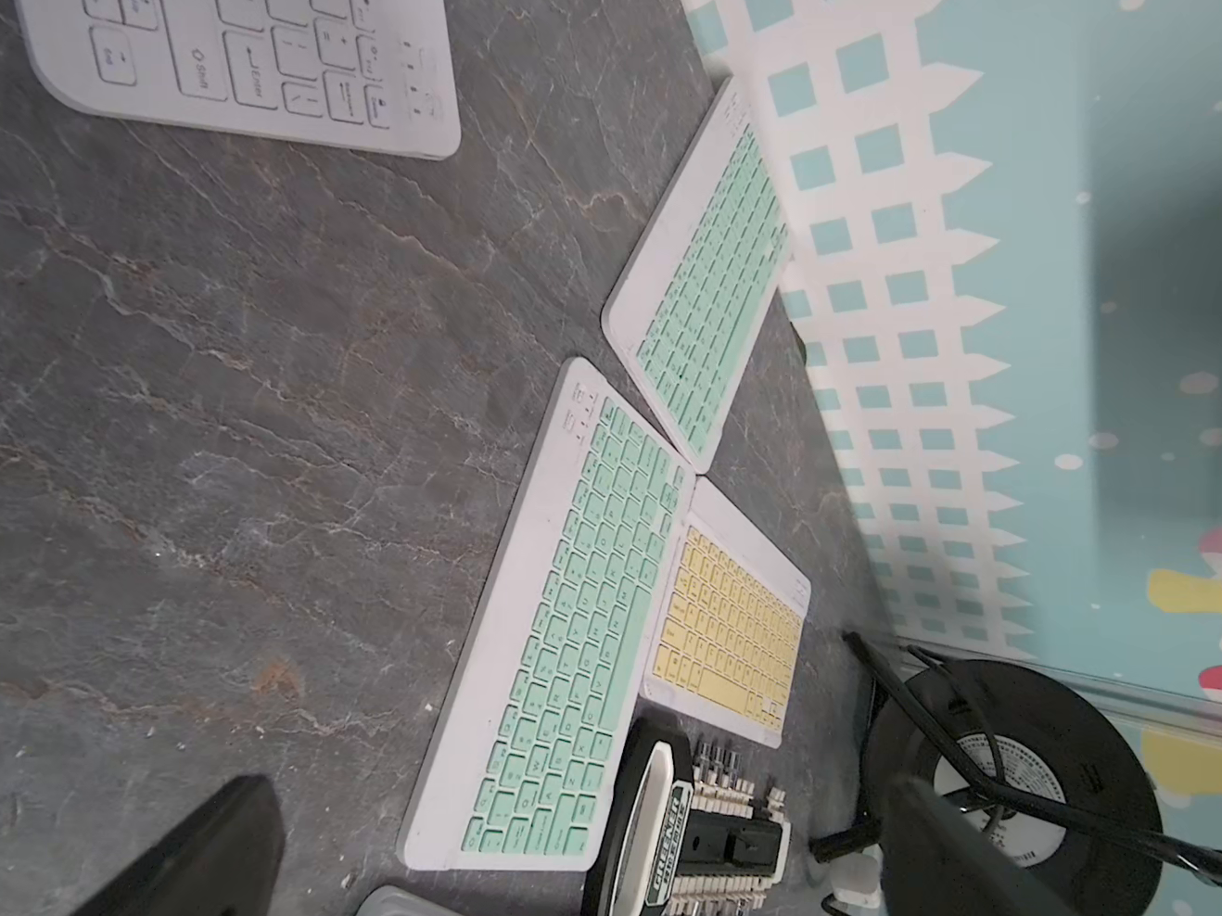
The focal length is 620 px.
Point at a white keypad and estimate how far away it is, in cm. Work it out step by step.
Position in the image: (253, 31)
Edge pixels: (25, 41), (448, 41)
Size in pixels = 448 - 25 = 423 px
True size ≈ 15.0 cm
Depth = focal length · true size / size in pixels = 620 · 15.0 / 423 = 22.0 cm
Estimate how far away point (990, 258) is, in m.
0.488
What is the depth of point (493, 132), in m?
0.298
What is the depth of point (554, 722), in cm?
34.0
